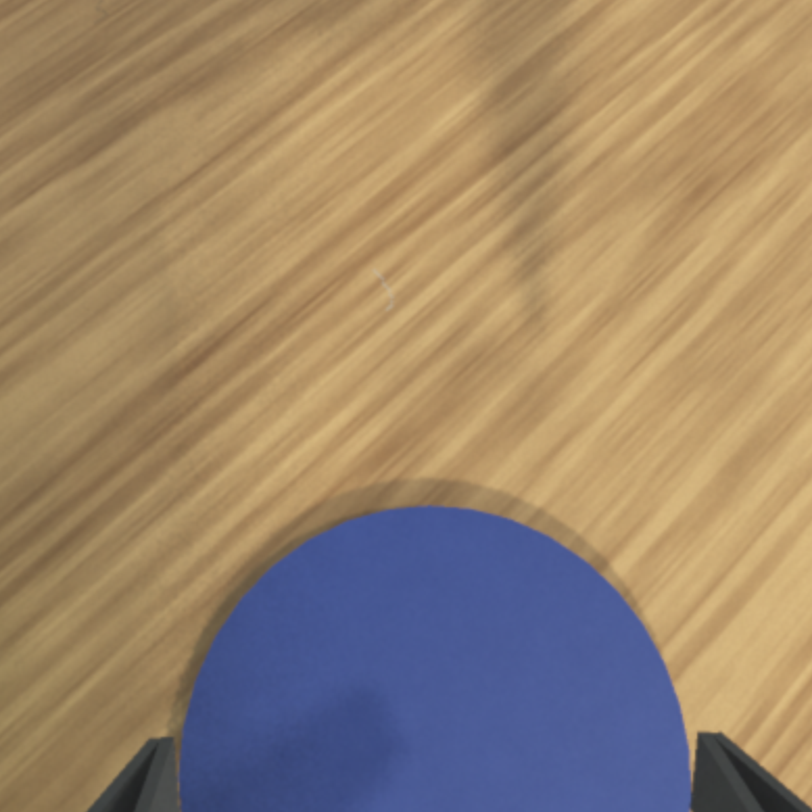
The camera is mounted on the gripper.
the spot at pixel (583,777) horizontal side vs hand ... Right
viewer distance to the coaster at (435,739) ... 17.3 centimeters
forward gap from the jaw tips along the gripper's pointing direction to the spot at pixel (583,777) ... 4.3 centimeters
